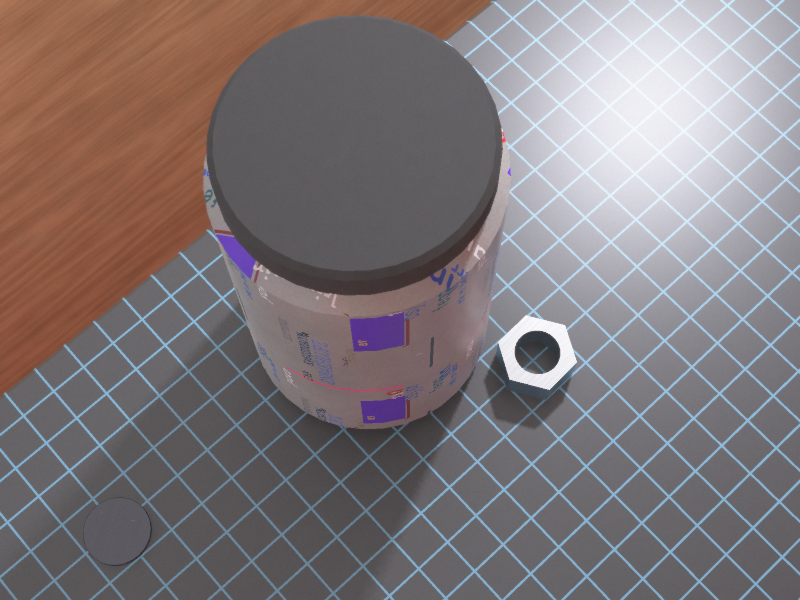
<question>The jar seen at column 360, row 214: how wide? (Unit: millimeters) Just the number.</question>
<answer>85</answer>
<question>How much is the width of the nut seen at column 549, row 339? (Unit: millimeters) Just the number.</question>
<answer>29</answer>
<question>what depth is the nut seen at column 549, row 339 at
(Unit: millimeters) Just the number.</question>
<answer>480</answer>
